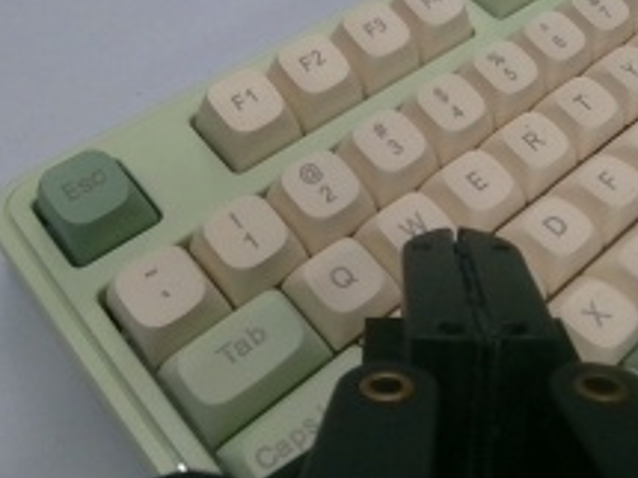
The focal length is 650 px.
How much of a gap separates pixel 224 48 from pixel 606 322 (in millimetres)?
147

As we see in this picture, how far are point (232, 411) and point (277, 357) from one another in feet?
0.039

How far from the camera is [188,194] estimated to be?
14.3cm

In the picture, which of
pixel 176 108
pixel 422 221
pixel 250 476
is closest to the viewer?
pixel 250 476

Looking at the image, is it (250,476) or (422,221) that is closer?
(250,476)

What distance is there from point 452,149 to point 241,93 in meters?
0.049

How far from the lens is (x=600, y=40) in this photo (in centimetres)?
16.3

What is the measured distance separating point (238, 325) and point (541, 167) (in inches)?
2.95

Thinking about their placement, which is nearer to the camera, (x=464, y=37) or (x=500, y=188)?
(x=500, y=188)

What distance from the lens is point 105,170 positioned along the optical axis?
134 millimetres

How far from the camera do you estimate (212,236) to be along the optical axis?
128mm

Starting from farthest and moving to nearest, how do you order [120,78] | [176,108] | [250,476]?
[120,78] > [176,108] > [250,476]

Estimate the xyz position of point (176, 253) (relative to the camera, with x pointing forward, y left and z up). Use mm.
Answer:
(126, 27, -3)

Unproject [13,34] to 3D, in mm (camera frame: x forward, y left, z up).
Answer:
(219, 97, 66)

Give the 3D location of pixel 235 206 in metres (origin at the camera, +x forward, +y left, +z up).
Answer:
(0.132, 0.016, 0.007)

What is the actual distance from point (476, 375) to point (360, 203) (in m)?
0.067

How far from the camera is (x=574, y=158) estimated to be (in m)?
0.146

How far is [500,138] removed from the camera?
145 mm

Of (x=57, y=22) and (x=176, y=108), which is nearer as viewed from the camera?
(x=176, y=108)

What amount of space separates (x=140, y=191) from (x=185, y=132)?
18mm

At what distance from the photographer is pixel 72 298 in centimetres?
12.9

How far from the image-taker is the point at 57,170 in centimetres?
13.3

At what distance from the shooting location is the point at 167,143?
149 millimetres
